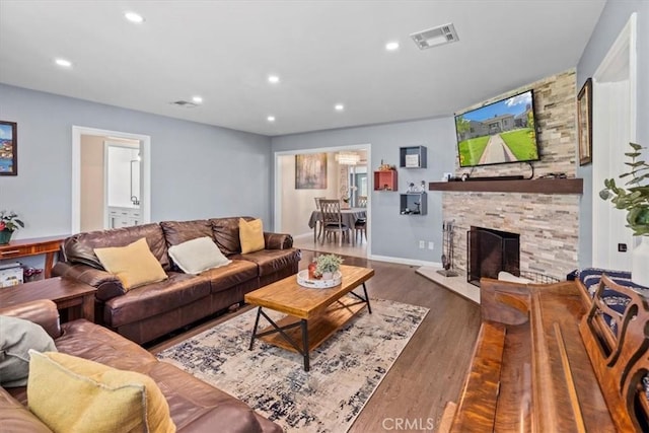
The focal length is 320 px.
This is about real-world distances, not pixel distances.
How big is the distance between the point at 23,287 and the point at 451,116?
5.43 metres

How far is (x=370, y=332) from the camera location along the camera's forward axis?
2.88m

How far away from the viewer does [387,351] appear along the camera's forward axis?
254cm

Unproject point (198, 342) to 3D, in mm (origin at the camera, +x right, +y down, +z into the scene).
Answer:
(-1086, 1082, 2713)

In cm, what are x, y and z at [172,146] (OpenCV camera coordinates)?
(-254, -117, 529)

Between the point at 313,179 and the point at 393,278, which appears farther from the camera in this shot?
the point at 313,179

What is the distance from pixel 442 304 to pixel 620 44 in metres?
2.67

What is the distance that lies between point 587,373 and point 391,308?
8.87ft

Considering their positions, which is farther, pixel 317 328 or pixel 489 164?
pixel 489 164

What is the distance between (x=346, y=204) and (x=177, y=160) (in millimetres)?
5562

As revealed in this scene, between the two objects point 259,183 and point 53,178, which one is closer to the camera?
point 53,178

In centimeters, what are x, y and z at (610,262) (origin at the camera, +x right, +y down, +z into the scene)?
(205, 33, 226)

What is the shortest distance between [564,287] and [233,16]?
8.59 feet

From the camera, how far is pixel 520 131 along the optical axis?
3.57 m

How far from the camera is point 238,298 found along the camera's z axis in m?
3.41

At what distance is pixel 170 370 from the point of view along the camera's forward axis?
1.51 meters

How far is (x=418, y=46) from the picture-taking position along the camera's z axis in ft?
8.74

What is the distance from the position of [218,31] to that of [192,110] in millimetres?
2604

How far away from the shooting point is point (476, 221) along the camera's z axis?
4301 mm

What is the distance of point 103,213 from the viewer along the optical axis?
5949 mm

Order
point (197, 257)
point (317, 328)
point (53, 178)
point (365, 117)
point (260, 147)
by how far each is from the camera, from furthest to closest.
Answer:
point (260, 147)
point (365, 117)
point (53, 178)
point (197, 257)
point (317, 328)

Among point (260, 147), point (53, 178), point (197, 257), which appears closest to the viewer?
point (197, 257)

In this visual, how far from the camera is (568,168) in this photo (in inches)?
128
